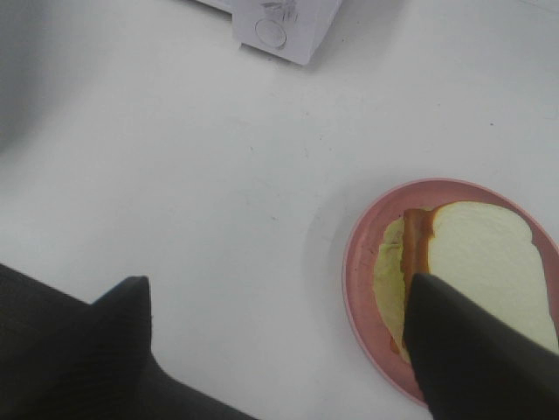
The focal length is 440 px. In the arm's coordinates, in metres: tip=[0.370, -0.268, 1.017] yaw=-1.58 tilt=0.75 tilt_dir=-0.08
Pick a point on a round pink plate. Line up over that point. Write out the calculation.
Round pink plate: at (367, 262)
Spot straight below the gripper: (248, 349)
Gap right in the picture ≈ 0.108 m
Gap up in the picture ≈ 0.076 m
Picture right, in the arm's axes = (cos(yaw), sin(yaw)) = (cos(-1.58), sin(-1.58)) = (-0.009, -1.000)
Picture up, in the arm's axes = (-sin(yaw), cos(yaw)) = (1.000, -0.009)
Move = gap right × picture right + gap up × picture up = 0.108 × (-0.009, -1.000) + 0.076 × (1.000, -0.009) = (0.075, -0.109) m
Target = tip + move = (0.370, -0.268) + (0.075, -0.109) = (0.445, -0.377) m
Length of the move = √(0.075² + (-0.109)²) = 0.132 m
Lined up already (within 0.02 m)? 0.132 ≥ 0.02, so no
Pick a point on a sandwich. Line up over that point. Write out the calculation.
Sandwich: at (476, 272)
Spot straight below the gripper: (248, 349)
Gap right in the picture ≈ 0.185 m
Gap up in the picture ≈ 0.059 m
Picture right, in the arm's axes = (cos(yaw), sin(yaw)) = (cos(-1.58), sin(-1.58)) = (-0.009, -1.000)
Picture up, in the arm's axes = (-sin(yaw), cos(yaw)) = (1.000, -0.009)
Move = gap right × picture right + gap up × picture up = 0.185 × (-0.009, -1.000) + 0.059 × (1.000, -0.009) = (0.057, -0.186) m
Target = tip + move = (0.370, -0.268) + (0.057, -0.186) = (0.427, -0.454) m
Length of the move = √(0.057² + (-0.186)²) = 0.195 m
Lined up already (within 0.02 m)? 0.195 ≥ 0.02, so no
